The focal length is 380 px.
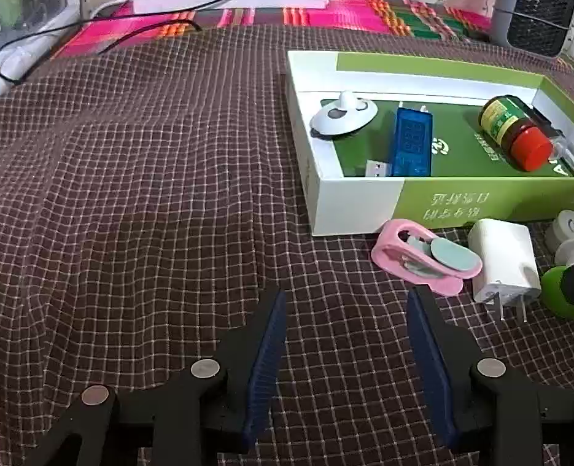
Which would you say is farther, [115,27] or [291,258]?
[115,27]

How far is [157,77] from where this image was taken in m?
0.279

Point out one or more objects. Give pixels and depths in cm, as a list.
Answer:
- checked cloth (100, 211): 19.2 cm

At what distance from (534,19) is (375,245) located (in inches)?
16.20

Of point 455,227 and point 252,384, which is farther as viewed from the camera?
point 455,227

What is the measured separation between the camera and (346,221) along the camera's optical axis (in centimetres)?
17.4

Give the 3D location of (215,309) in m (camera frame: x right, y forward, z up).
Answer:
(-0.031, 0.157, -0.033)

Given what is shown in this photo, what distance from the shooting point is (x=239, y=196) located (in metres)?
0.196

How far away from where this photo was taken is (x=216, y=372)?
0.263 ft

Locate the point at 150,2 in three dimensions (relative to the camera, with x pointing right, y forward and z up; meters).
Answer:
(-0.184, 0.388, 0.280)

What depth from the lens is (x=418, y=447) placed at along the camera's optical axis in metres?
0.120

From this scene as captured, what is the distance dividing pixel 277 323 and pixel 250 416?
0.116 ft

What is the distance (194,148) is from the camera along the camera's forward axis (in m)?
0.228

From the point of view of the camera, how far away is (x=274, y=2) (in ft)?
1.348

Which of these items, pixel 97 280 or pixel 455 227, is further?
pixel 455 227

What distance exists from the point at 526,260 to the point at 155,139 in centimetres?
22.8

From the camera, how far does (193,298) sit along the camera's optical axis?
0.160 m

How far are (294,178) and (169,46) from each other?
0.583 feet
